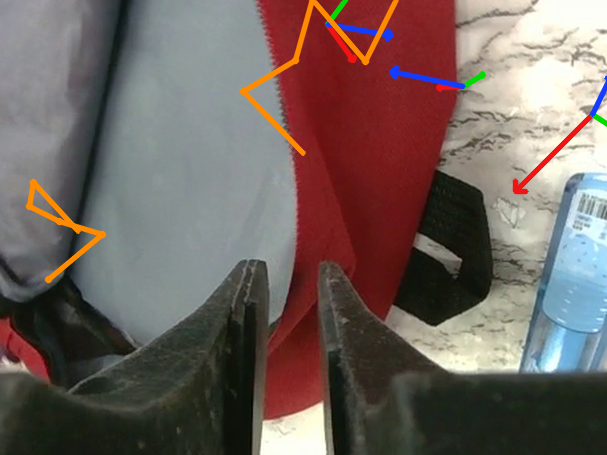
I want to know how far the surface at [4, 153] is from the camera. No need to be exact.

roughly 0.30 m

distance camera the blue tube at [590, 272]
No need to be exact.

roughly 0.18 m

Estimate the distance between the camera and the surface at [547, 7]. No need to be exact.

roughly 0.19 m

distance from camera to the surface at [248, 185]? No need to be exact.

roughly 0.25 m

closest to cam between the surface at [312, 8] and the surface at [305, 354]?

the surface at [312, 8]

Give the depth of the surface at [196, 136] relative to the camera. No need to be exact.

roughly 0.27 m

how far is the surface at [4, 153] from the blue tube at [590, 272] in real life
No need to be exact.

roughly 0.28 m

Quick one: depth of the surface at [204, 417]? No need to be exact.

roughly 0.07 m

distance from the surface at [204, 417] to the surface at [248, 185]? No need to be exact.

roughly 0.19 m

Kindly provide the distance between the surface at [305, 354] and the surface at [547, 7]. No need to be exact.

roughly 0.15 m

